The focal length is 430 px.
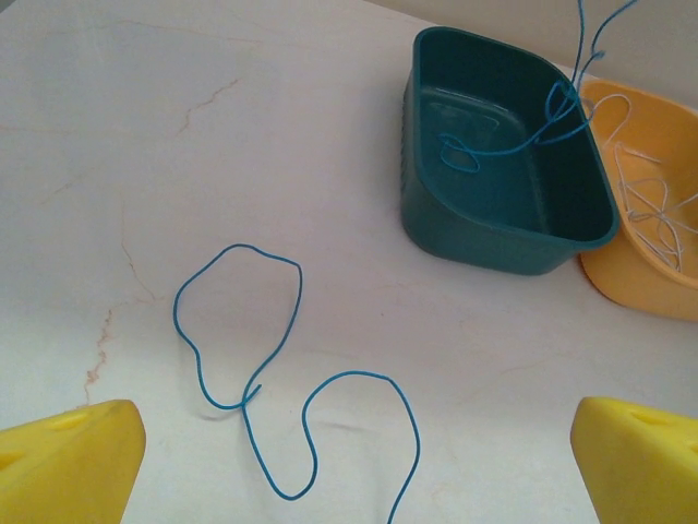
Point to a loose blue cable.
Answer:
(253, 373)

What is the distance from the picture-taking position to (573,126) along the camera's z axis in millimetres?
390

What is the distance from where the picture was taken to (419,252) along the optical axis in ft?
1.109

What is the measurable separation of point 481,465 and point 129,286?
24.5 cm

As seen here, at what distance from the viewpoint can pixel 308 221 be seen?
32.9cm

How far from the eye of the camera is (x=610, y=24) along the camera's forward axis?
53.5 centimetres

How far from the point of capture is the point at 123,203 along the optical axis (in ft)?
0.979

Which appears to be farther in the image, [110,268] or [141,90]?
[141,90]

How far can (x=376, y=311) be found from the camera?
301 millimetres

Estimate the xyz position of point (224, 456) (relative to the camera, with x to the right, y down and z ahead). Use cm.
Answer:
(-6.8, 10.6, 23.0)

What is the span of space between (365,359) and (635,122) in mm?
410

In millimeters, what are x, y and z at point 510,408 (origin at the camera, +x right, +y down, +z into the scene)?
(108, 99, 286)

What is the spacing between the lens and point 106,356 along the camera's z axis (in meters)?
0.243

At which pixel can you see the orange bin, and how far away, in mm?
(634, 294), 337 mm

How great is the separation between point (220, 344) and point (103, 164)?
16.6cm

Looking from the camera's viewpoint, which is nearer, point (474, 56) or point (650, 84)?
point (474, 56)

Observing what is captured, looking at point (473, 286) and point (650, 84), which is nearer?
point (473, 286)

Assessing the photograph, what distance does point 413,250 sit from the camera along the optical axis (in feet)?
1.109

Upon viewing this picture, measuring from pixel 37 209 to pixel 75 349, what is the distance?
4.18 inches
